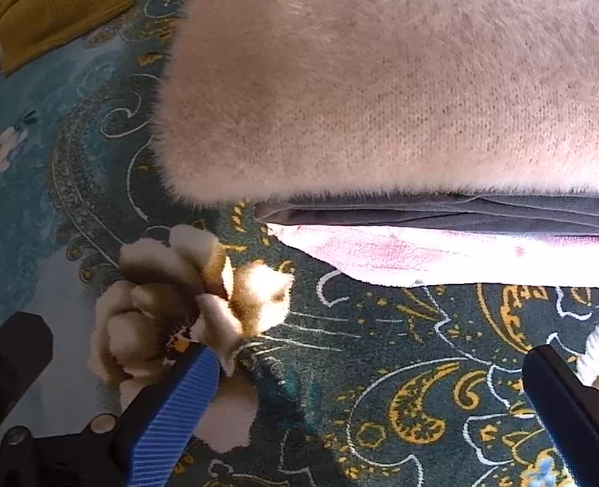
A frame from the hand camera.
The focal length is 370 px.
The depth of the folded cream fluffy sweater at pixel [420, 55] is 0.09 meters.
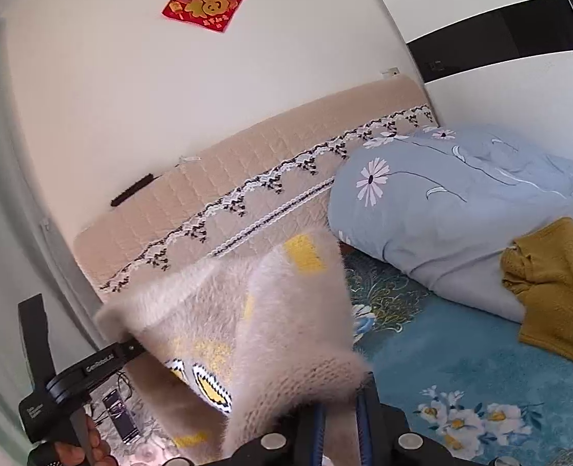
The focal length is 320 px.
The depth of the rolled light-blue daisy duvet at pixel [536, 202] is 0.72 meters.
